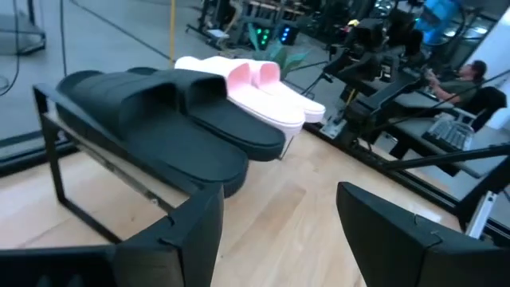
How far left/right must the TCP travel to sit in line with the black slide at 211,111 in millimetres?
left 70
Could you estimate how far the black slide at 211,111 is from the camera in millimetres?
337
